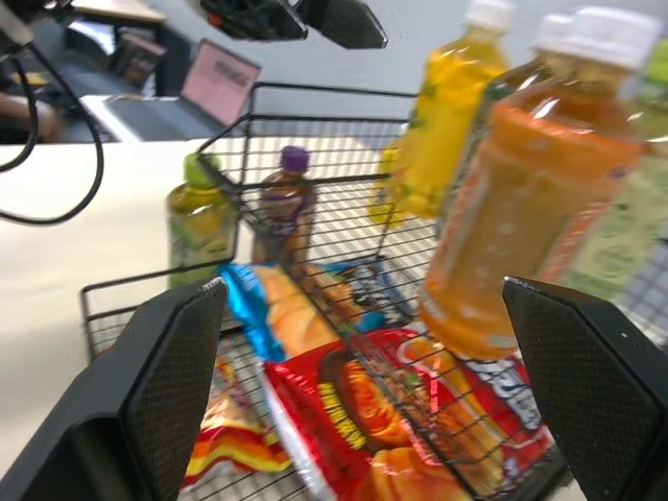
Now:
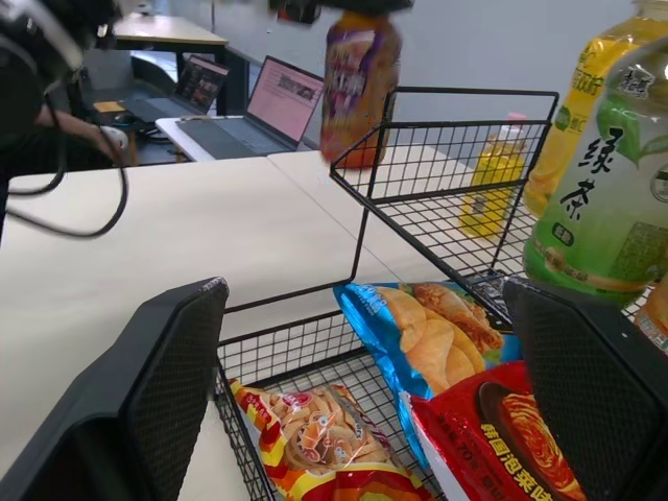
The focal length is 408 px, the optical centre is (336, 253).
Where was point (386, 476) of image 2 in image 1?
[237, 432]
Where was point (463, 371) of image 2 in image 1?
[321, 340]
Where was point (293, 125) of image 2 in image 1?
[226, 111]
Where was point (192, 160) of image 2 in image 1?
[119, 140]
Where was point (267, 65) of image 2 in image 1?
[203, 48]
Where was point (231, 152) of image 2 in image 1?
[161, 135]
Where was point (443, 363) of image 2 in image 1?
[302, 334]
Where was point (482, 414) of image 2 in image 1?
[323, 376]
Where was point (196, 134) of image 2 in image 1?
[126, 114]
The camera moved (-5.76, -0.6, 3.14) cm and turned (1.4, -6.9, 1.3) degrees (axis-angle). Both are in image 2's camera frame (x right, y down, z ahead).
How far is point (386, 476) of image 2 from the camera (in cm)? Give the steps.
Same point in image 1: (237, 432)
Lens distortion: small
With the camera's turn undone = (237, 432) rotated by (-1.4, 6.9, -1.3) degrees = (291, 442)
Shift in x = 291 − 386 = -95 px
Pixels from centre = 291 − 336 = -45 px
Depth = (focal length × move right − pixels from centre × move ahead) ÷ shift = (408 × (-5.76) − (-45) × 3.14) ÷ (-95) = (-2350.08 − (-141.3)) ÷ (-95) = -2208.78 ÷ (-95) = 23.3 cm
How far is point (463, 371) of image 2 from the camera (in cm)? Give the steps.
Same point in image 1: (321, 340)
Lens distortion: small
With the camera's turn undone = (321, 340) rotated by (-1.4, 6.9, -1.3) degrees = (372, 351)
Shift in x = 372 − 463 = -91 px
Pixels from centre = 372 − 336 = 36 px
Depth = (focal length × move right − pixels from centre × move ahead) ÷ shift = (408 × (-5.76) − 36 × 3.14) ÷ (-91) = (-2350.08 − 113.04) ÷ (-91) = -2463.12 ÷ (-91) = 27.1 cm
